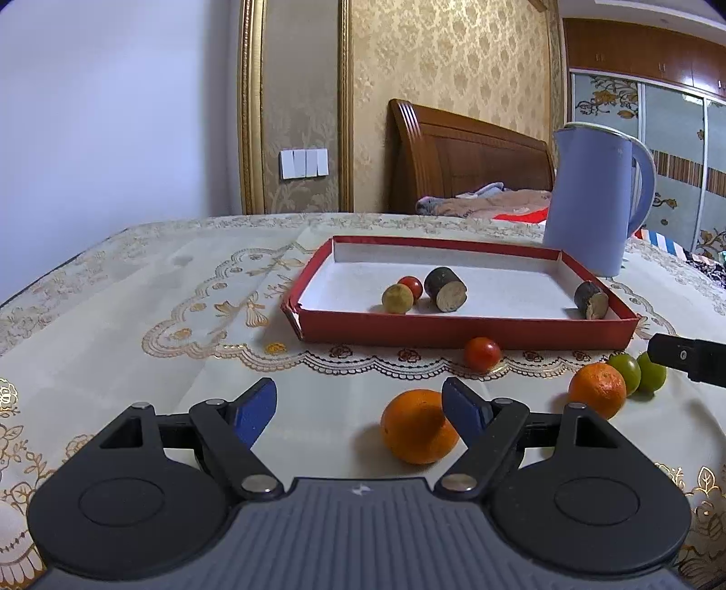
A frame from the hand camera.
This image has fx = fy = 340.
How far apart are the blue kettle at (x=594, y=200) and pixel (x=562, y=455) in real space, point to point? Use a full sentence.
Taking depth into account, the blue kettle at (x=594, y=200) and pixel (x=562, y=455) are 49.8 centimeters apart.
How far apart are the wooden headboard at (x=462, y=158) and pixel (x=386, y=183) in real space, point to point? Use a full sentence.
Taking depth into account, the wooden headboard at (x=462, y=158) and pixel (x=386, y=183) are 44.4 centimeters apart.
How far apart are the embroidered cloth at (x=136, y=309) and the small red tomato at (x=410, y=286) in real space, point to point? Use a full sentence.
Taking depth into account, the embroidered cloth at (x=136, y=309) and the small red tomato at (x=410, y=286) are 30.0 centimeters apart.
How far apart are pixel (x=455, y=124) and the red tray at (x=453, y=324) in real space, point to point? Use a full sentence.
Taking depth into account, pixel (x=455, y=124) and the red tray at (x=453, y=324) are 149.4 centimeters apart.
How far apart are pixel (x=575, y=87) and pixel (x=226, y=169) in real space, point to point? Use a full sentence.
Taking depth into account, pixel (x=575, y=87) and pixel (x=226, y=169) are 376.6 centimeters apart.
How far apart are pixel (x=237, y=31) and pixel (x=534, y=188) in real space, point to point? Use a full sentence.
Taking depth into account, pixel (x=237, y=31) and pixel (x=534, y=188) are 207.1 centimeters apart.
